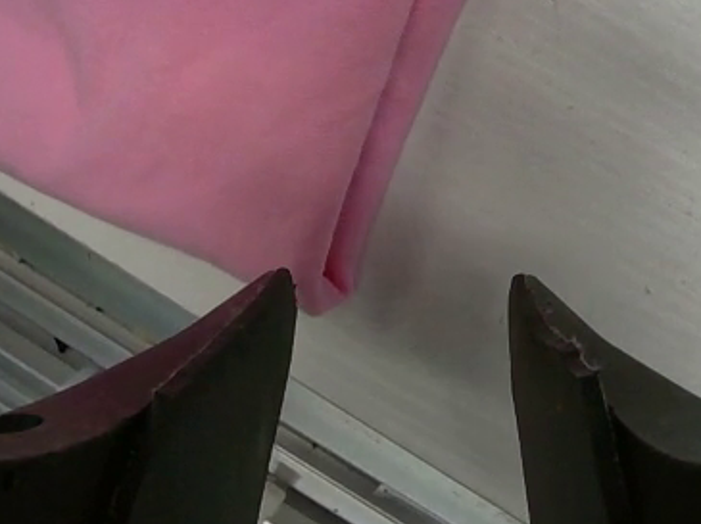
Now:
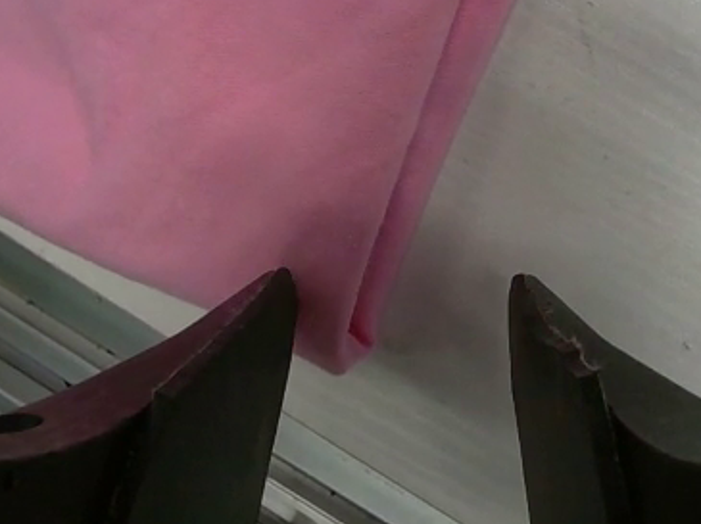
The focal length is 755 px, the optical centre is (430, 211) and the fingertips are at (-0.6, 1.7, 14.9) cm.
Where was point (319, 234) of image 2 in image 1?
[295, 179]
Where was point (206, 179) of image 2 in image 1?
[187, 127]
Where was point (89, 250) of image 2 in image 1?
[76, 198]
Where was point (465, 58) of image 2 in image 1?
[436, 8]
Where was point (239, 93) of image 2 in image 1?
[218, 41]
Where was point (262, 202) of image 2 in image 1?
[241, 147]
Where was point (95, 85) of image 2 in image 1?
[81, 36]
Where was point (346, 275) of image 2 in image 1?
[321, 219]
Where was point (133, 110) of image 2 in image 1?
[117, 60]
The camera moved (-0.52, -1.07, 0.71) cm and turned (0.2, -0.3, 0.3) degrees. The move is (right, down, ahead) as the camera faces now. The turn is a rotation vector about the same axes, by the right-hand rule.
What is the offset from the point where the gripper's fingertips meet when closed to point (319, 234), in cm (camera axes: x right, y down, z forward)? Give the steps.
Same point in image 1: (295, 179)
Lens distortion: small
Without the rotation = (295, 179) rotated by (-0.2, 0.3, -0.3) degrees = (299, 182)
Disparity in y = 182 - 234 = -52 px
Pixels from centre = 182 - 211 = -29 px
Depth = (focal length * move down - pixels from centre * move ahead) / disparity = (755 * (-1.07) - (-29) * 0.71) / (-52) = (-807.85 - (-20.59)) / (-52) = -787.26 / (-52) = 15.1 cm
Right of the camera = (x - centre x) * depth / focal length = (319 - 430) * 15.1 / 755 = -2.2 cm
Down from the camera = (y - centre y) * depth / focal length = (234 - 211) * 15.1 / 755 = 0.5 cm
From the fingertips = (right, down, depth) - fingertips = (-2.2, 0.5, 15.1) - (-0.6, 1.7, 14.9) = (-1.6, -1.2, 0.2) cm
Between the fingers? maybe
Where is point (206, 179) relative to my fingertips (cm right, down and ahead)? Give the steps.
Same point in image 1: (187, 127)
Lens distortion: small
Without the rotation = (187, 127) rotated by (-0.2, 0.3, -0.3) degrees = (191, 131)
Disparity in y = 131 - 179 = -48 px
Pixels from centre = 131 - 211 = -80 px
Depth = (focal length * move down - pixels from centre * move ahead) / disparity = (755 * (-1.07) - (-80) * 0.71) / (-48) = (-807.85 - (-56.8)) / (-48) = -751.05 / (-48) = 15.6 cm
Right of the camera = (x - centre x) * depth / focal length = (206 - 430) * 15.6 / 755 = -4.6 cm
Down from the camera = (y - centre y) * depth / focal length = (179 - 211) * 15.6 / 755 = -0.7 cm
From the fingertips = (right, down, depth) - fingertips = (-4.6, -0.7, 15.6) - (-0.6, 1.7, 14.9) = (-4.0, -2.4, 0.7) cm
Between the fingers? no
